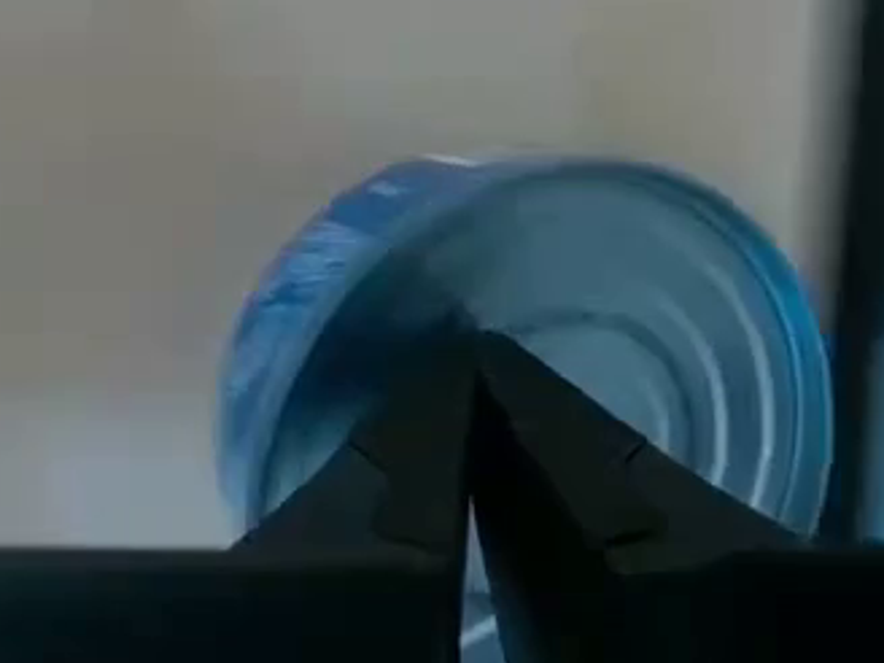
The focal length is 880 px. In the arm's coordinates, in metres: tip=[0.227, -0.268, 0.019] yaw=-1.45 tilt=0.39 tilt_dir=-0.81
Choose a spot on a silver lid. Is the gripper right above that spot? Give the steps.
Silver lid: pixel (605, 338)
Spot straight below the gripper: (401, 325)
Error right in the image ≈ 0.016 m
Error up in the image ≈ 0.004 m
Image right, in the arm's axes = (cos(yaw), sin(yaw)) = (cos(-1.45), sin(-1.45)) = (0.121, -0.993)
Image up, in the arm's axes = (-sin(yaw), cos(yaw)) = (0.993, 0.121)
Move = error right × image right + error up × image up = 0.016 × (0.121, -0.993) + 0.004 × (0.993, 0.121) = (0.006, -0.015) m
Goal = tip + move = (0.227, -0.268) + (0.006, -0.015) = (0.233, -0.283) m
Length of the move = √(0.006² + (-0.015)²) = 0.016 m
Lined up (within 0.02 m)? 0.016 < 0.02, so yes
